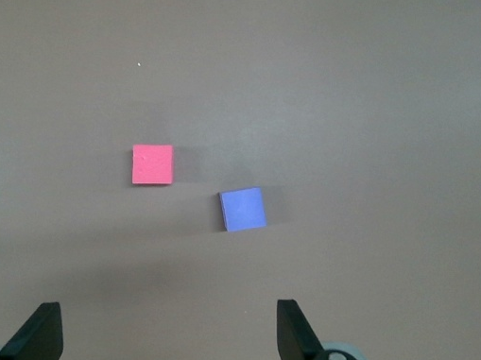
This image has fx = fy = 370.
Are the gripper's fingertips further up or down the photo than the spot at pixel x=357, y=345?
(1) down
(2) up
2
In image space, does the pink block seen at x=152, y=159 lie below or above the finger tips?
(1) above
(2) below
1
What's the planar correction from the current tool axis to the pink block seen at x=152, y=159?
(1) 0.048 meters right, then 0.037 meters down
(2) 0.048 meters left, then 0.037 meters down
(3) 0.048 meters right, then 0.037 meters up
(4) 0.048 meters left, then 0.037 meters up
4
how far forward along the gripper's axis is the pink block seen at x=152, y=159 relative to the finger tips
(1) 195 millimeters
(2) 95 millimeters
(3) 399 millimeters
3
